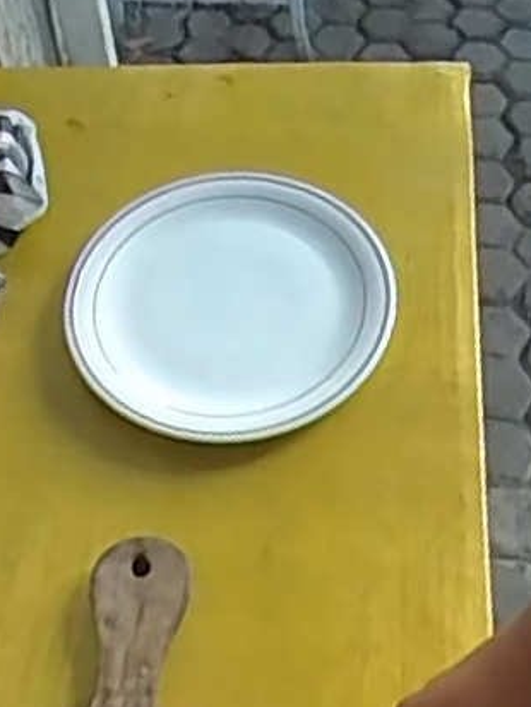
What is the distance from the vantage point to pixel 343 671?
0.65 metres

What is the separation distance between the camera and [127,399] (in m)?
0.72

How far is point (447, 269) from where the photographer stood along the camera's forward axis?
2.602ft

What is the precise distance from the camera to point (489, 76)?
77.68 inches

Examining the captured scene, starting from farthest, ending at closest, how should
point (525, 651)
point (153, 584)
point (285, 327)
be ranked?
point (285, 327) → point (153, 584) → point (525, 651)

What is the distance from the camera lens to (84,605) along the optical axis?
0.67 m

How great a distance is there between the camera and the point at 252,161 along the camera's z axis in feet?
2.80

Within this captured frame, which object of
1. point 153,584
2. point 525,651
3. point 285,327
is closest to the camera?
point 525,651

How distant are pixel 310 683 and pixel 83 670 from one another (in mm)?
127

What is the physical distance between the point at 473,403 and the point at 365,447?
3.02 inches

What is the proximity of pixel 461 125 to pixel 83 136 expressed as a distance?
30.6 cm

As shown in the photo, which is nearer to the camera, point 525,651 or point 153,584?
point 525,651

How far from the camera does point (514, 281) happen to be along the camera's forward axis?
67.70 inches

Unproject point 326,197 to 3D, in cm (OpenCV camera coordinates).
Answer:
(4.5, -11.5, 81.0)

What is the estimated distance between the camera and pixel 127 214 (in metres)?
0.79

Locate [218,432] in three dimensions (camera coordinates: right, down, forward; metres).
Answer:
(-0.030, 0.048, 0.717)

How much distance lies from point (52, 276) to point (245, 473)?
0.22m

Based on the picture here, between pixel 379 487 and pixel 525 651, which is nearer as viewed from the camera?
pixel 525 651

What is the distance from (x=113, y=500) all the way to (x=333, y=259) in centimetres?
22.3

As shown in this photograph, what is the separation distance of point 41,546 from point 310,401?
0.19 m

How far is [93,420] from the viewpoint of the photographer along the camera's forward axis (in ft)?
2.40

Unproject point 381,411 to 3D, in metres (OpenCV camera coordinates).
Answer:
(0.074, 0.035, 0.726)

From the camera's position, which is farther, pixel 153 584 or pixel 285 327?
pixel 285 327
